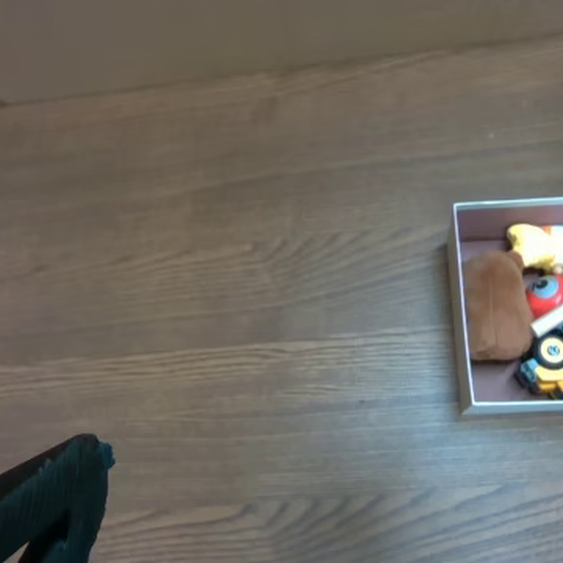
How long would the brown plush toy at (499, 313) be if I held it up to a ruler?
Probably 101mm.
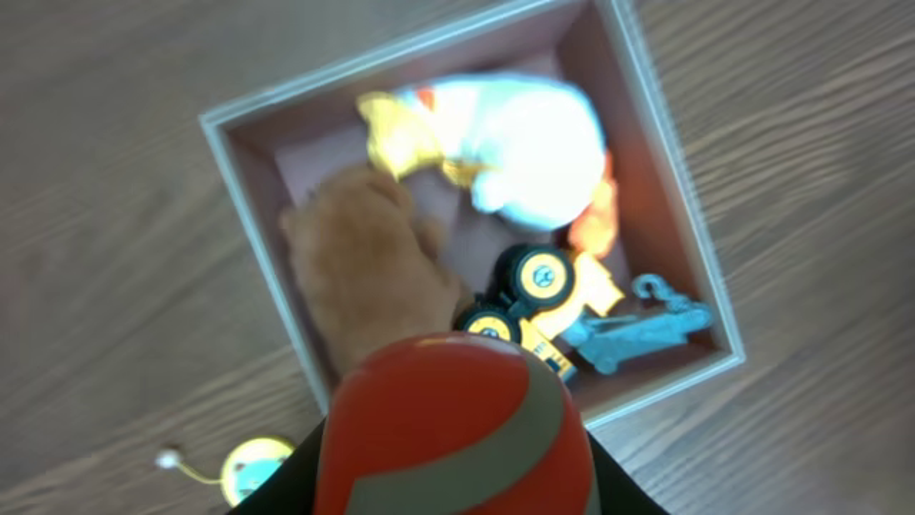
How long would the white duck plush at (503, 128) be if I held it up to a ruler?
Probably 124mm.
